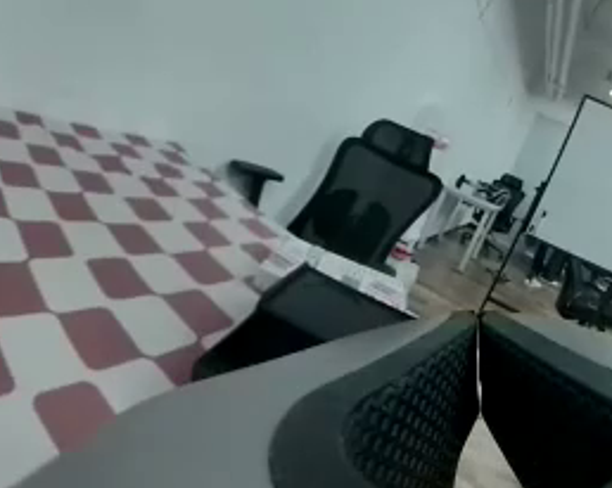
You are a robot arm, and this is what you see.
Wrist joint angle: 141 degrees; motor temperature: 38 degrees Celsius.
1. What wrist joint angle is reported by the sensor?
The reported wrist joint angle is 141 degrees.
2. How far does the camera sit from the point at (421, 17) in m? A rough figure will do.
1.6 m
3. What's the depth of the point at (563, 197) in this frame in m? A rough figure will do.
1.6 m
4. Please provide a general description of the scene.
The photo shows an indoor room that resembles an office, viewed at a tilt from above a surface with a red and white checkered pattern. A black office chair stands beside that surface against a pale wall. A white desk and further dark chairs are visible in the background, and parts of the gripper occupy the foreground.
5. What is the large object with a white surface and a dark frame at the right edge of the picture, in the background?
It appears to be a whiteboard.
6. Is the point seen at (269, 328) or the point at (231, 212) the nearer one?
the point seen at (269, 328)
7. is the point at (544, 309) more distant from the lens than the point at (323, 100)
yes
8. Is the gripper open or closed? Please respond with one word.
Closed
